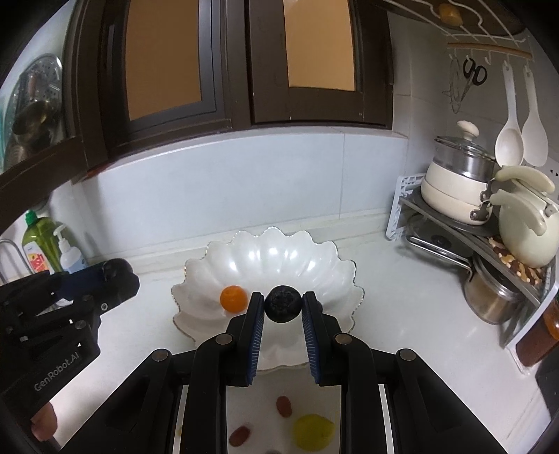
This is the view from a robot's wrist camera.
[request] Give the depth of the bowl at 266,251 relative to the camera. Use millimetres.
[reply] It's 416 millimetres away.
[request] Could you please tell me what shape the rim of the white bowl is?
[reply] Round with a scalloped edge
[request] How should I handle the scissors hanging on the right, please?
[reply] Please lift them by the handles and keep the blades closed and pointed away from you.
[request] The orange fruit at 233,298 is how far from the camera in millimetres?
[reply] Maybe 321 millimetres.
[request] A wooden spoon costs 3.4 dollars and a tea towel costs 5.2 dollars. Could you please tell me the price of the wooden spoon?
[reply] The wooden spoon costs 3.4 dollars.
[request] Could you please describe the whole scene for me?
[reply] This is a kitchen corner with a white counter, where a black gripper holds a small dark round object in front of a white wavy-edged bowl. Pots and pans are stacked on a rack to the right, and bottles stand to the left. Dark wooden cabinets hang on the wall above.
